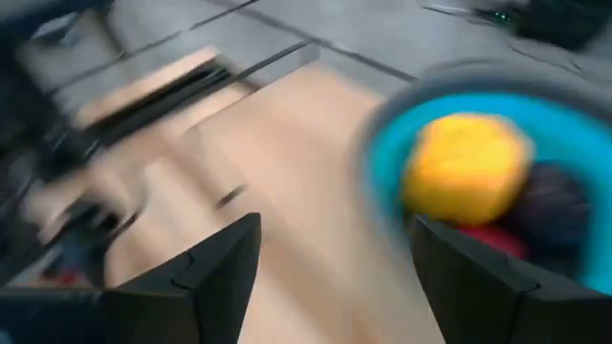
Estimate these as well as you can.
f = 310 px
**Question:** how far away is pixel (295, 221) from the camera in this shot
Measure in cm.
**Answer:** 27.3 cm.

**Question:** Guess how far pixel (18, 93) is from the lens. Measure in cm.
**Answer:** 44.0 cm.

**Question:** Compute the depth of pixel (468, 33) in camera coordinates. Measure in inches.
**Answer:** 89.8 in.

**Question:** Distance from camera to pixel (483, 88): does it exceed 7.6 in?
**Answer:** Yes.

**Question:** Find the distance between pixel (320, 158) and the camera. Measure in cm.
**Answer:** 31.9 cm.

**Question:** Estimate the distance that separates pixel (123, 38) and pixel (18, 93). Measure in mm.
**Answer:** 2748 mm.

